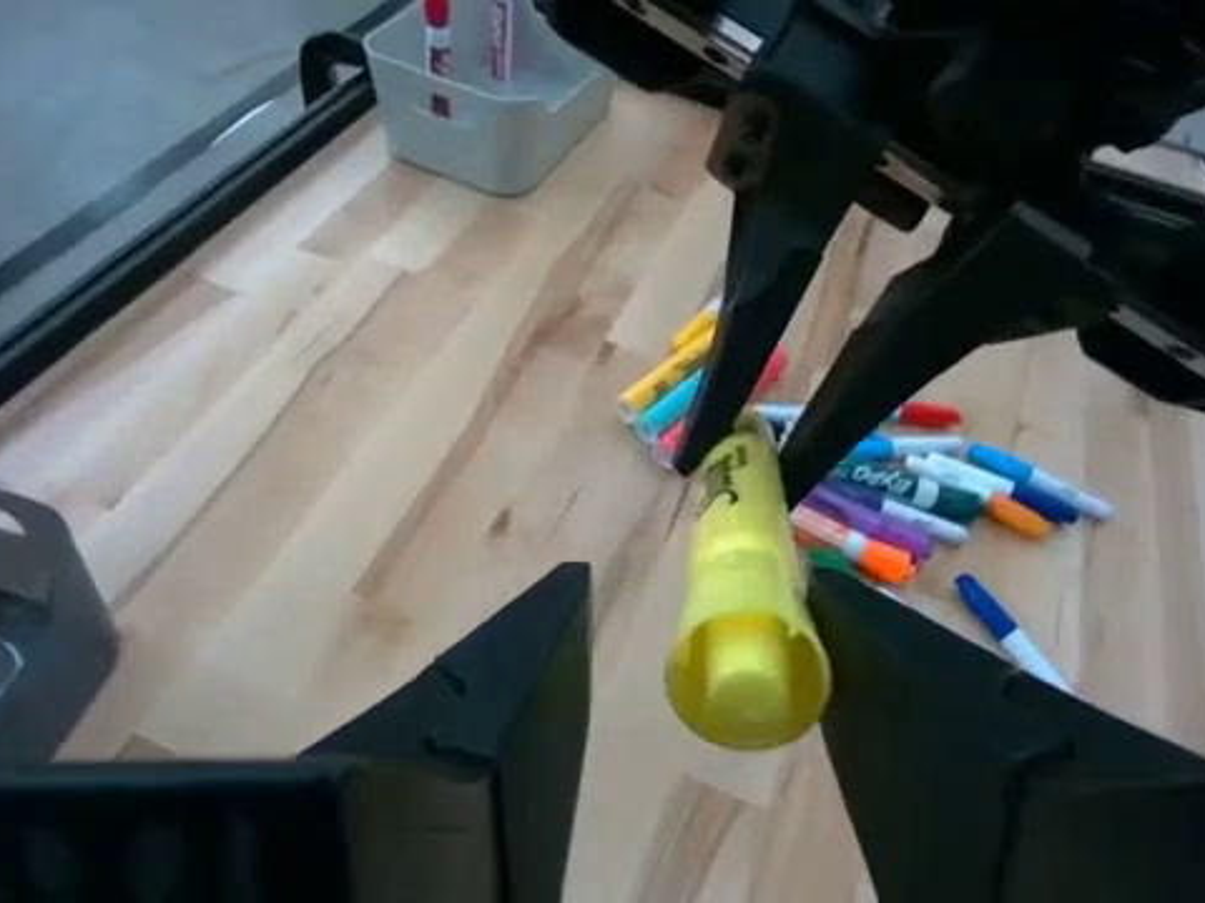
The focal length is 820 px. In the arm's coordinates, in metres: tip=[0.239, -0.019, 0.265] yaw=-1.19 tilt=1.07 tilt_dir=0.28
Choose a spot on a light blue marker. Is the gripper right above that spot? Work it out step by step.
Light blue marker: at (995, 460)
Where the gripper would land: (699, 600)
Offset right in the image ≈ 0.257 m
Offset up in the image ≈ 0.260 m
Image right, in the arm's axes = (cos(yaw), sin(yaw)) = (cos(-1.19), sin(-1.19)) = (0.372, -0.928)
Image up, in the arm's axes = (-sin(yaw), cos(yaw)) = (0.928, 0.372)
Move = offset right * image right + offset up * image up = 0.257 * (0.372, -0.928) + 0.260 * (0.928, 0.372) = (0.337, -0.142) m
Goal = tip + move = (0.239, -0.019) + (0.337, -0.142) = (0.576, -0.161) m
Length of the move = sqrt(0.337^2 + (-0.142)^2) = 0.366 m
Lined up (within 0.02 m)? 0.366 >= 0.02, so no
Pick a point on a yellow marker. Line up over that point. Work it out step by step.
Yellow marker: at (749, 663)
Where the gripper would land: (699, 600)
Offset right in the image ≈ 0.001 m
Offset up in the image ≈ -0.017 m
Image right, in the arm's axes = (cos(yaw), sin(yaw)) = (cos(-1.19), sin(-1.19)) = (0.372, -0.928)
Image up, in the arm's axes = (-sin(yaw), cos(yaw)) = (0.928, 0.372)
Move = offset right * image right + offset up * image up = 0.001 * (0.372, -0.928) + (-0.017) * (0.928, 0.372) = (-0.015, -0.007) m
Goal = tip + move = (0.239, -0.019) + (-0.015, -0.007) = (0.224, -0.026) m
Length of the move = sqrt((-0.015)^2 + (-0.007)^2) = 0.017 m
Lined up before moving (within 0.02 m)? 0.017 < 0.02, so yes
